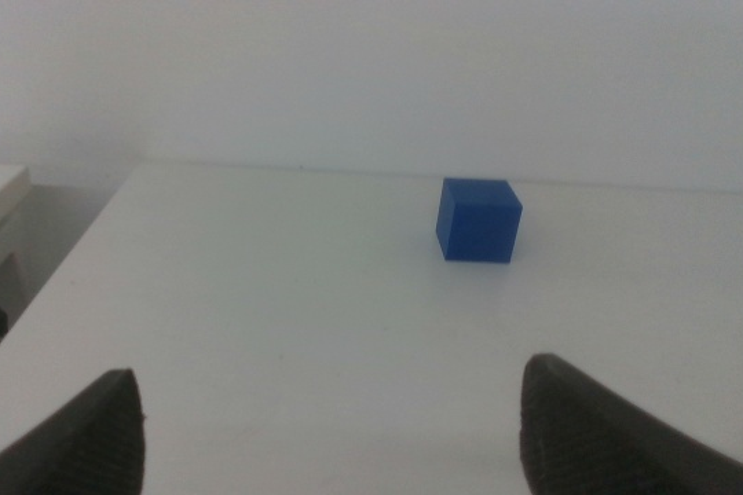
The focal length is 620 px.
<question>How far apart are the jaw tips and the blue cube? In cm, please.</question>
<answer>About 36.6 cm.</answer>
